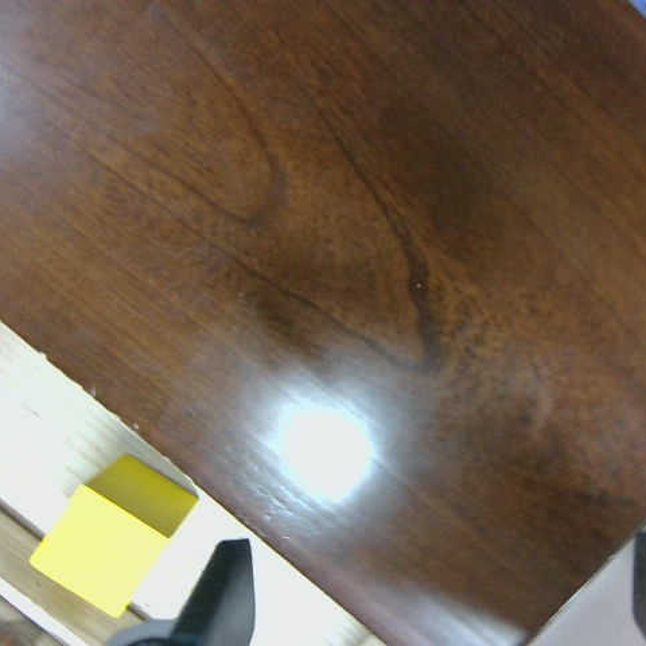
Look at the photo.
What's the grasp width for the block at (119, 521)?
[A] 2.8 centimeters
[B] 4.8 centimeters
B
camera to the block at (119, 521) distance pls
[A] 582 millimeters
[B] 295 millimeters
B
